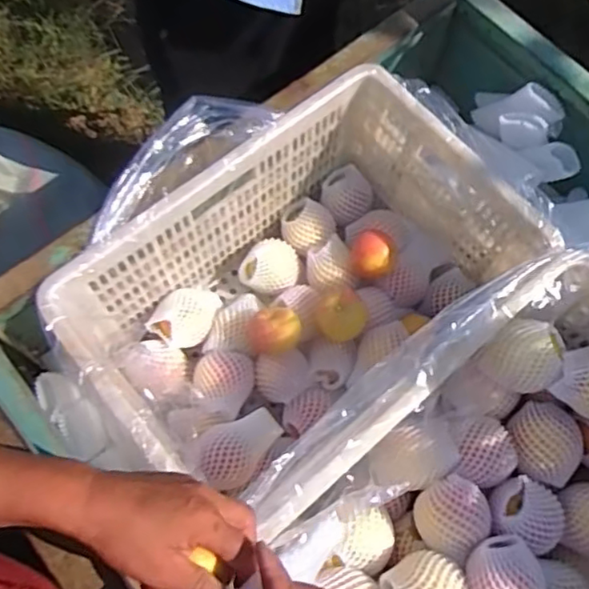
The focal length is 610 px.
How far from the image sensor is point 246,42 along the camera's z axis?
84.6cm

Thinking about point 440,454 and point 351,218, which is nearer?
point 440,454

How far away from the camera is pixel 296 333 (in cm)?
83.8

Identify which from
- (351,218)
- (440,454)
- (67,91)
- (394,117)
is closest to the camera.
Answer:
(440,454)

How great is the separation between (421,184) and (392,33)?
0.210 meters

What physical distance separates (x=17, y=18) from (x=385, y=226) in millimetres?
1361

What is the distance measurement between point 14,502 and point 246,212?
0.551 metres

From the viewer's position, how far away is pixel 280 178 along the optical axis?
2.868 ft

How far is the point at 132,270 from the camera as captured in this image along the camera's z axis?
779 millimetres

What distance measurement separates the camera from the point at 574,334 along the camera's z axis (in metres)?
0.816

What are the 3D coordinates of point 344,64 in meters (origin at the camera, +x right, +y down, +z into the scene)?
(0.066, -0.305, 0.812)

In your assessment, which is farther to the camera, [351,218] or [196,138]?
[351,218]

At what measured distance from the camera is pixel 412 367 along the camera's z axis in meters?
0.657

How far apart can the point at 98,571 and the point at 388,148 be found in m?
0.663

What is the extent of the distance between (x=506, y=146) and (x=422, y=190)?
159mm

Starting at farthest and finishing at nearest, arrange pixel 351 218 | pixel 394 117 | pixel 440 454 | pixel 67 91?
pixel 67 91
pixel 351 218
pixel 394 117
pixel 440 454

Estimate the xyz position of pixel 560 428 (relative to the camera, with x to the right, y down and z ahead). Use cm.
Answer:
(33.8, 17.0, 77.7)

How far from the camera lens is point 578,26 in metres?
1.493

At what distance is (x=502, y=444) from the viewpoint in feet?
2.512

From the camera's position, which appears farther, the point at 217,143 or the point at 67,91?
the point at 67,91

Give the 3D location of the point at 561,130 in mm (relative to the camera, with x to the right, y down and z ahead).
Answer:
(382, -235, 875)

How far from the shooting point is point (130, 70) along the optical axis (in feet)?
5.440

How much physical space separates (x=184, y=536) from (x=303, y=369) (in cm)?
46.6
